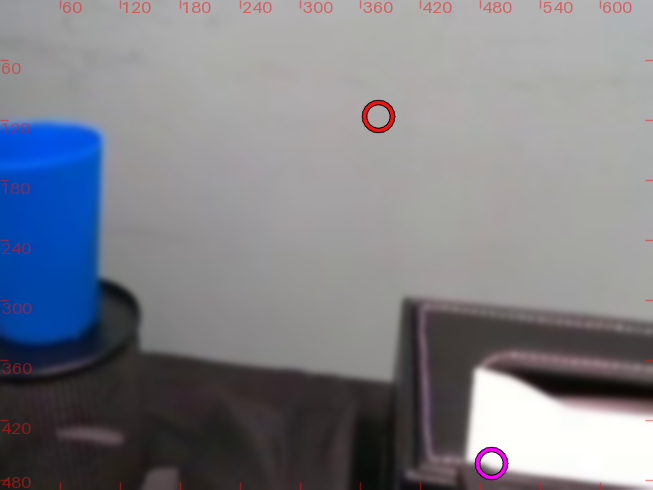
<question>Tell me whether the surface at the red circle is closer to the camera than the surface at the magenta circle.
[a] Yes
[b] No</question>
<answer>[b]</answer>
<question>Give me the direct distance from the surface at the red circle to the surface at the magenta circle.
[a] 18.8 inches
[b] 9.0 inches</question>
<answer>[a]</answer>
